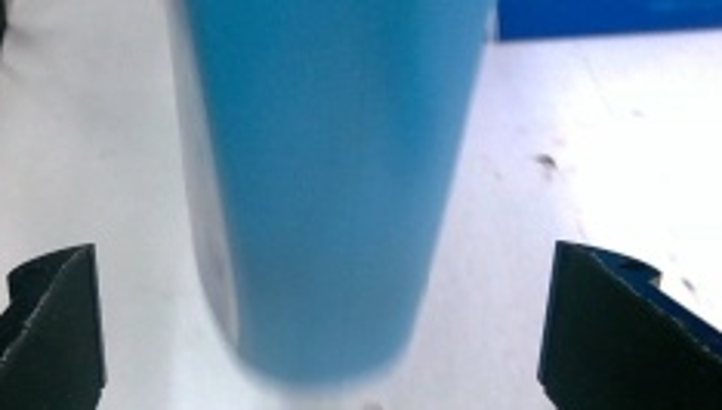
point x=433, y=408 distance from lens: 238 mm
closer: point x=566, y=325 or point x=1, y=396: Point x=1, y=396
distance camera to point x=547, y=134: 327 mm
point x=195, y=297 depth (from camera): 254 mm
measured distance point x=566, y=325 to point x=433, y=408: 144 mm
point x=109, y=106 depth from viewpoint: 312 mm
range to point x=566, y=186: 308 mm
